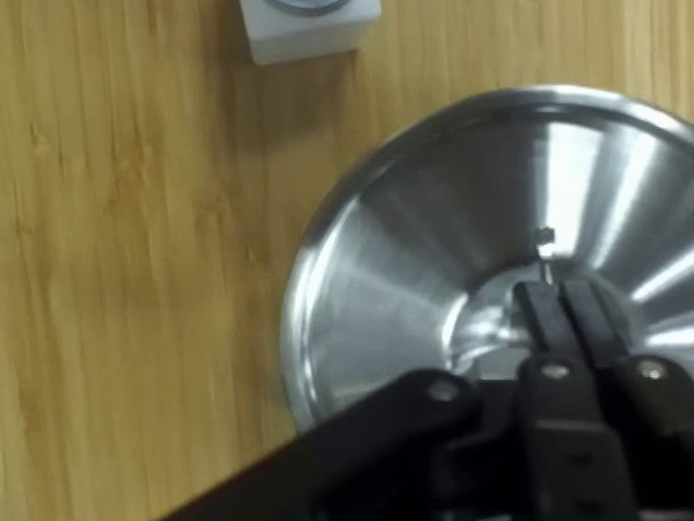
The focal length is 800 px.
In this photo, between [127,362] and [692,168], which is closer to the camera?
[692,168]

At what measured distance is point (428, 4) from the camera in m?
0.26

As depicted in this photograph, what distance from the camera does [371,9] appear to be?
20.6cm

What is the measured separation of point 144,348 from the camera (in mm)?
270

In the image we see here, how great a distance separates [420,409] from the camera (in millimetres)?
115

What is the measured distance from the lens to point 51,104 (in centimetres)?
26.0

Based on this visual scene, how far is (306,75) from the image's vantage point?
10.23 inches

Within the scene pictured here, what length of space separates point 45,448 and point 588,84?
0.22m

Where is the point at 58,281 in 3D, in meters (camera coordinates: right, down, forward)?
(-0.092, 0.006, 0.267)

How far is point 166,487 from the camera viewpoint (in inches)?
10.85

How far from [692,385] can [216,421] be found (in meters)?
0.18

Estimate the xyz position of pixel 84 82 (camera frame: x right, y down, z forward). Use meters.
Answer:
(-0.082, -0.056, 0.259)

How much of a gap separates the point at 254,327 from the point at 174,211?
46 millimetres

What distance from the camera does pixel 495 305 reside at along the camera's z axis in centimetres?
17.5

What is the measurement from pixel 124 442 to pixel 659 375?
198 millimetres

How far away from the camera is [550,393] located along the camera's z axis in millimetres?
117

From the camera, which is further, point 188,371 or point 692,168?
point 188,371

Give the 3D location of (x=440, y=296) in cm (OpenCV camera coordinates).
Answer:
(2.1, 0.8, 17.9)

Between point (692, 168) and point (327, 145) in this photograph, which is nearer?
point (692, 168)

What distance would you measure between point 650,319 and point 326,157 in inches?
4.95

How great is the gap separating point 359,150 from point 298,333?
0.314 feet
